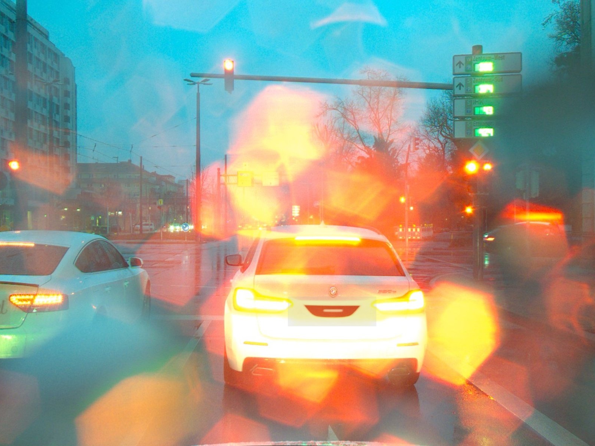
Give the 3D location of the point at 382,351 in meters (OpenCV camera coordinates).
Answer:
(0.68, 0.98, 4.82)

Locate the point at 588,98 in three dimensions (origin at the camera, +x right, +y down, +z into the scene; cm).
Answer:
(888, -362, 1847)

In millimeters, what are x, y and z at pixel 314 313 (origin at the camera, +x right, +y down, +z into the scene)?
(134, 694, 4816)

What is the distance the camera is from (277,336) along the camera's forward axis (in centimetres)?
479

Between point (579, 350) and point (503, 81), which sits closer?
point (579, 350)

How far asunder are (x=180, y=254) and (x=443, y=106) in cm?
3112

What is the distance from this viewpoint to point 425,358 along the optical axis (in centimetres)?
484

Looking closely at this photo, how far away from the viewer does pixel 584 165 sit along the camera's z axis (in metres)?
15.8

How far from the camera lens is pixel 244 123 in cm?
6860

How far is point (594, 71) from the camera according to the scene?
15.5m

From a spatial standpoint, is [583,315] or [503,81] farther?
[503,81]

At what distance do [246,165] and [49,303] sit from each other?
212 ft

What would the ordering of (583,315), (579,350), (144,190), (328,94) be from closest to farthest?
(328,94) < (579,350) < (583,315) < (144,190)

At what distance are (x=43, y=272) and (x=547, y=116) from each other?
14284 millimetres

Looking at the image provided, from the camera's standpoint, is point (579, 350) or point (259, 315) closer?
point (259, 315)

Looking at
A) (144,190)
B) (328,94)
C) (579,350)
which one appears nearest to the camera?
(328,94)

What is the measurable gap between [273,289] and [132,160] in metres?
45.0

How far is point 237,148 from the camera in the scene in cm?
6880

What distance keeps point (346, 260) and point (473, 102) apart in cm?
1273

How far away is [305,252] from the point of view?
4.93 metres

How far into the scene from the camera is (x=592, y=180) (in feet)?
60.0

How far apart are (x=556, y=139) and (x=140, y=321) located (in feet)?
40.9

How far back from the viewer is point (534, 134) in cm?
1615
